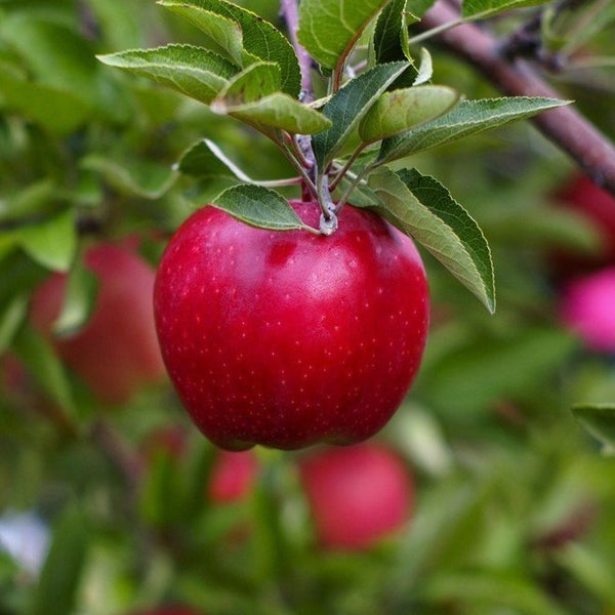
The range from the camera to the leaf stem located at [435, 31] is 478 mm.
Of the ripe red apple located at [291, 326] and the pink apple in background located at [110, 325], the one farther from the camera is the pink apple in background.
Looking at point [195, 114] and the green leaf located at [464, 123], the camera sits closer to the green leaf located at [464, 123].
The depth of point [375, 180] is 429 mm.
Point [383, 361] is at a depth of 445 mm.
